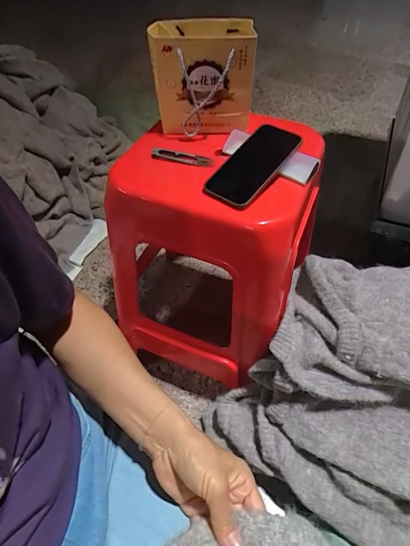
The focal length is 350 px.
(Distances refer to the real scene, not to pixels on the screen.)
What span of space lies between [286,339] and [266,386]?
0.387 feet

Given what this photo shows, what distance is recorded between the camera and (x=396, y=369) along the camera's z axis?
0.55m

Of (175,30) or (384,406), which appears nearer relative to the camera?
(175,30)

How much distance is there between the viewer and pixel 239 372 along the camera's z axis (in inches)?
27.56

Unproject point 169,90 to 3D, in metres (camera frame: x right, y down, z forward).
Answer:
(-0.056, -0.286, 0.547)

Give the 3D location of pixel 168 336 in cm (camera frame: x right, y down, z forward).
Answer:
(-7.4, 13.0, 71.5)

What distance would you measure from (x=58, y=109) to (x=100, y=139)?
16.0 centimetres

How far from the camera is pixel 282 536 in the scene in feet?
1.06

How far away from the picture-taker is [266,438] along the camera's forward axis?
645mm

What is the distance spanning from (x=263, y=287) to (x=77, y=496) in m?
0.34

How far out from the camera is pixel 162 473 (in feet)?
1.14

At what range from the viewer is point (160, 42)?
0.49 m

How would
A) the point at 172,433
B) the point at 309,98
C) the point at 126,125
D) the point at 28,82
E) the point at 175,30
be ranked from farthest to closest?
the point at 309,98 → the point at 126,125 → the point at 28,82 → the point at 175,30 → the point at 172,433

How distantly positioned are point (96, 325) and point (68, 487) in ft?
0.52

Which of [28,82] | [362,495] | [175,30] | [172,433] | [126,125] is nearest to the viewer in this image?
[172,433]

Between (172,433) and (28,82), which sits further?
(28,82)

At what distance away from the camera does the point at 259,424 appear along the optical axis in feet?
2.17

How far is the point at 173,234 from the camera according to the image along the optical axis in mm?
531

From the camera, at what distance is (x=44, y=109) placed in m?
1.18

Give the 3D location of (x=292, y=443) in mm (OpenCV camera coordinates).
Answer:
(160, 311, 637)

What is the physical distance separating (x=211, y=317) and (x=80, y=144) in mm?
749

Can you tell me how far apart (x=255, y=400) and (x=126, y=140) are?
1.06 m

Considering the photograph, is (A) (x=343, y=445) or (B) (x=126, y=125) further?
(B) (x=126, y=125)
